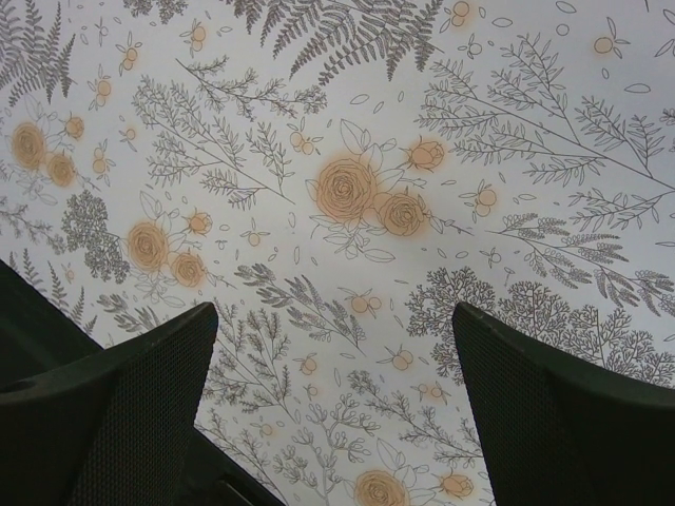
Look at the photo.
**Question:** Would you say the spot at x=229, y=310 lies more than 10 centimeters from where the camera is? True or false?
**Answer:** True

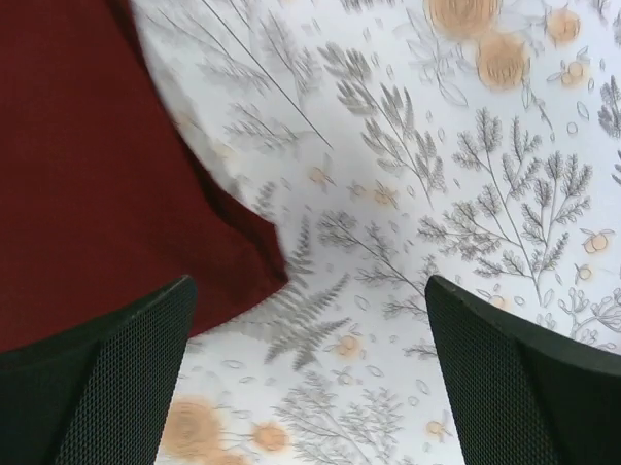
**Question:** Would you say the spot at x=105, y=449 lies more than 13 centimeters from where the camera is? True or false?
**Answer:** False

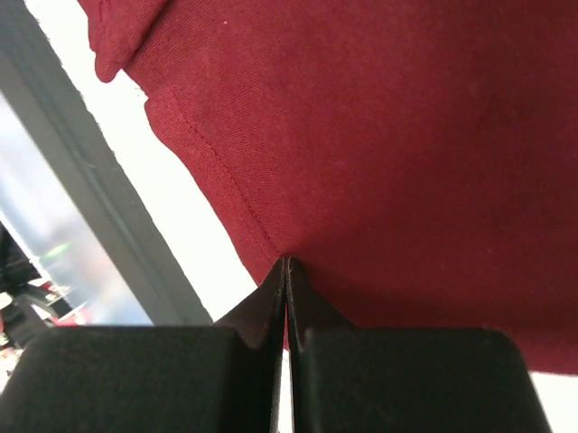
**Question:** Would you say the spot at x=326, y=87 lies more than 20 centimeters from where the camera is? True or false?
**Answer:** False

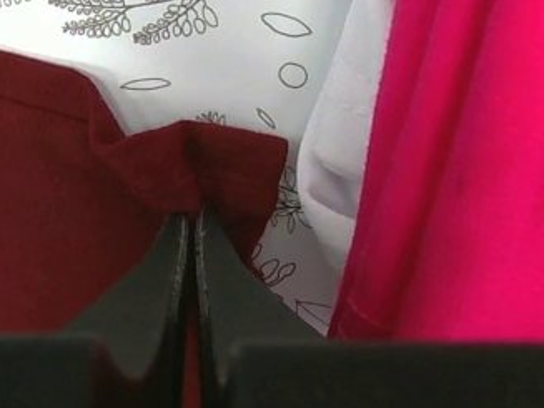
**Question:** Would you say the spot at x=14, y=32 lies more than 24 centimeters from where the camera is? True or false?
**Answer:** False

